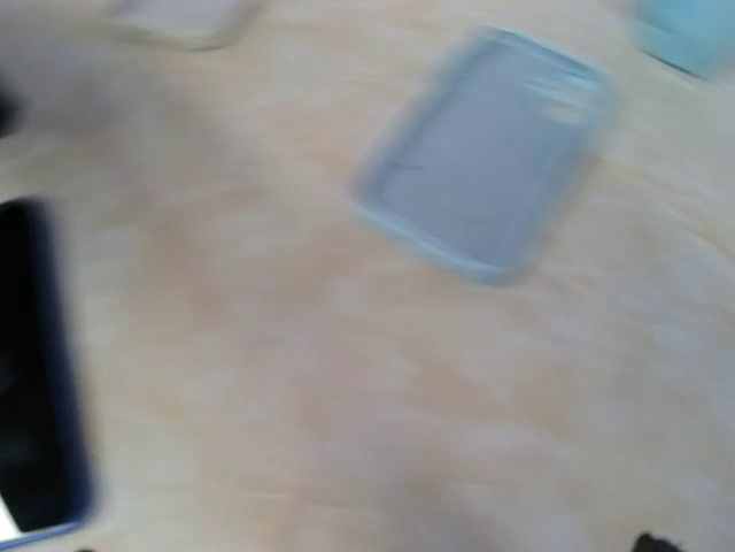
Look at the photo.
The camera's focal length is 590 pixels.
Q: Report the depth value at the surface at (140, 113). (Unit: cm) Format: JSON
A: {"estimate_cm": 28.0}
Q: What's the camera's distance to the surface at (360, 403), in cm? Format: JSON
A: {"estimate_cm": 21.5}
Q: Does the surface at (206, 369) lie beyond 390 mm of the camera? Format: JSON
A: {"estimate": false}
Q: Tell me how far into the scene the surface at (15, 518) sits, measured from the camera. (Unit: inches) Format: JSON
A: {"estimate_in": 7.0}
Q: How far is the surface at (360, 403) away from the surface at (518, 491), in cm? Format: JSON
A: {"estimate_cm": 6.6}
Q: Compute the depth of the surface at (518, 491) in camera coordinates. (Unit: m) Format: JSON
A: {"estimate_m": 0.200}
